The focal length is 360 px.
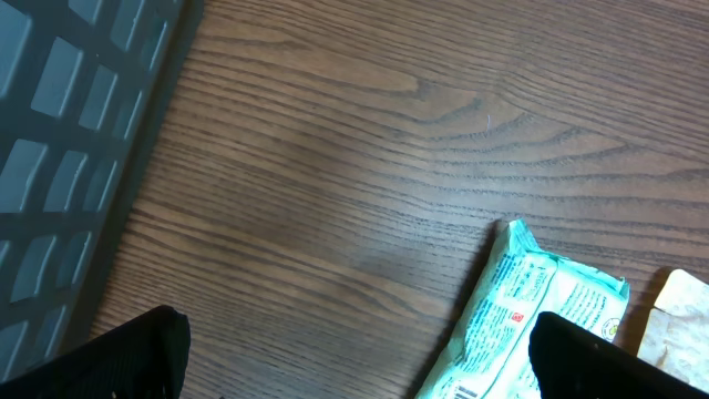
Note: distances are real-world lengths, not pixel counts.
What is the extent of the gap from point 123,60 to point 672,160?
0.986 ft

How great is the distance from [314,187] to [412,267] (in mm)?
75

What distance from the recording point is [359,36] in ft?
0.730

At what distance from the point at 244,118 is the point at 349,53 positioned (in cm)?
7.6

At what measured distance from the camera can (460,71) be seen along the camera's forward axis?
220 mm

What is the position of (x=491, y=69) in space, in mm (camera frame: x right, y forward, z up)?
(83, 220, 81)

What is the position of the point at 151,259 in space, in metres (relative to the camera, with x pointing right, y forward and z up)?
(-0.124, 0.216, -0.036)

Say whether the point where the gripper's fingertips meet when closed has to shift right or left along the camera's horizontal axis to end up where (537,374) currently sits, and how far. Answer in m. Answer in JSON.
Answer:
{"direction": "right", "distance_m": 0.048}

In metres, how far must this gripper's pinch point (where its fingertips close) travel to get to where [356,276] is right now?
0.119

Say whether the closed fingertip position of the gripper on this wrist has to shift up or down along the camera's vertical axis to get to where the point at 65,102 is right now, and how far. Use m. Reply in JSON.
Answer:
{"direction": "up", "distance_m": 0.070}

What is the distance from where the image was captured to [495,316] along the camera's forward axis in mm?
187

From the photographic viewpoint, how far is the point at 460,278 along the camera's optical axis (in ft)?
0.696

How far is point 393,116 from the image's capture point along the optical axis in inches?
8.61

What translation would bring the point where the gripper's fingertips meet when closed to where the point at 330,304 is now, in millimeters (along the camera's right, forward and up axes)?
(-14, 117, -27)

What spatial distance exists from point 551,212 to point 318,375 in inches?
6.63

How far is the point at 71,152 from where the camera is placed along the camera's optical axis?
0.142m

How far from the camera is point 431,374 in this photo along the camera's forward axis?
0.653 feet

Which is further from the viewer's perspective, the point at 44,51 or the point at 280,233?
the point at 280,233

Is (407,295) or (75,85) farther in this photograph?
(407,295)

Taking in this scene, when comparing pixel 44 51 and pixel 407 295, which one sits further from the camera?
pixel 407 295

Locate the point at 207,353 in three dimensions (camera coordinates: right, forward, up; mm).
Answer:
(-88, 212, -90)

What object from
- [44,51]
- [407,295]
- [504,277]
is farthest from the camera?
[407,295]

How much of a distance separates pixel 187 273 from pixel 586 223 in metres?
0.240

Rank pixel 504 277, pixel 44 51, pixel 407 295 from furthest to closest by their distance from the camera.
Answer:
pixel 407 295
pixel 504 277
pixel 44 51

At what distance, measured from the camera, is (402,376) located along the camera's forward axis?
209 mm

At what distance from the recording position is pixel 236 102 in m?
0.221

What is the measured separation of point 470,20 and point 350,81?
0.084 m
